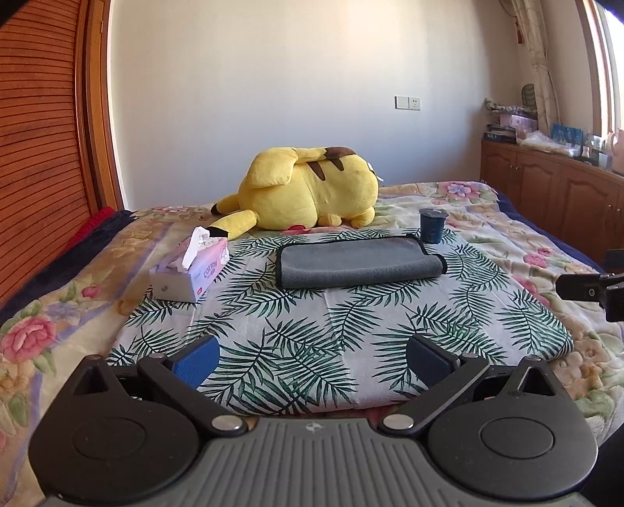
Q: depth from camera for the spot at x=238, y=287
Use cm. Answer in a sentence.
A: The z-distance from the camera to the spot at x=238, y=287 is 48 cm.
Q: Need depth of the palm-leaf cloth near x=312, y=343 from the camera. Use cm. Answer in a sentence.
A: In camera coordinates, the palm-leaf cloth near x=312, y=343 has a depth of 35 cm.
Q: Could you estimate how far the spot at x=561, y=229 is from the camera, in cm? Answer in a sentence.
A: The distance between the lens and the spot at x=561, y=229 is 108 cm.
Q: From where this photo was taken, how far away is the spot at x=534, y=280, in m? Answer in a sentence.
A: The range from the camera to the spot at x=534, y=280 is 0.49 m.
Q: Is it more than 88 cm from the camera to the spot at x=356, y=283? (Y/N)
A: N.
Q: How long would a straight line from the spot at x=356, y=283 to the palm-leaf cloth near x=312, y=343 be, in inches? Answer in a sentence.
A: A straight line from the spot at x=356, y=283 to the palm-leaf cloth near x=312, y=343 would be 6 in long.
